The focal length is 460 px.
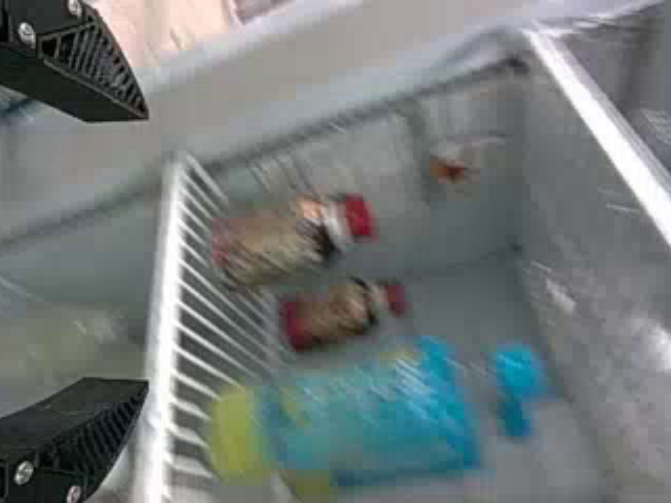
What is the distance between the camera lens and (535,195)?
1.441 feet

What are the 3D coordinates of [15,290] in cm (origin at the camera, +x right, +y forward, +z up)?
(-36.4, 49.6, -4.4)

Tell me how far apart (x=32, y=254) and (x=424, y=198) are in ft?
1.38

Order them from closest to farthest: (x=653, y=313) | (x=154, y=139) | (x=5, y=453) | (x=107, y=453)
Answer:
(x=5, y=453), (x=107, y=453), (x=653, y=313), (x=154, y=139)

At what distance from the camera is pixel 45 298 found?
1.732 ft

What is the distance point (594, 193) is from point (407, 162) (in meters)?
0.17

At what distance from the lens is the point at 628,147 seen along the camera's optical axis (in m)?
0.24

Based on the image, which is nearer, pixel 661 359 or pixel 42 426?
pixel 42 426

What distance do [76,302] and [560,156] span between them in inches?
21.35

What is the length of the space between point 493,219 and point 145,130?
0.38 m

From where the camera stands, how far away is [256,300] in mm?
433

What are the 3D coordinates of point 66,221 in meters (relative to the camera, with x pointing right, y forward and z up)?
(-0.265, 0.432, 0.030)

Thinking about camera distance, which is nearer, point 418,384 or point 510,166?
point 418,384

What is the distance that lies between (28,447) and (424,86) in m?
0.35

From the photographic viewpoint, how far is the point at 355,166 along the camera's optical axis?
43.0 cm

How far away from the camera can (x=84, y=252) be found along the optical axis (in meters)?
0.47

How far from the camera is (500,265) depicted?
59.9cm

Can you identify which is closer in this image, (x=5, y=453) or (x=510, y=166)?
(x=5, y=453)

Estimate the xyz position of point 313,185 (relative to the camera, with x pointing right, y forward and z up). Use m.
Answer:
(-0.022, 0.443, 0.064)

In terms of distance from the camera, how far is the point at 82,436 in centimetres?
12.6

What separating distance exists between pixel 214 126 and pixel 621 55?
1.090ft

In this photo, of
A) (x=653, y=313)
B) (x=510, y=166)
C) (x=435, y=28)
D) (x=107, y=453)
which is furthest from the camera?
(x=510, y=166)

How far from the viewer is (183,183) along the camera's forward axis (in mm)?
358
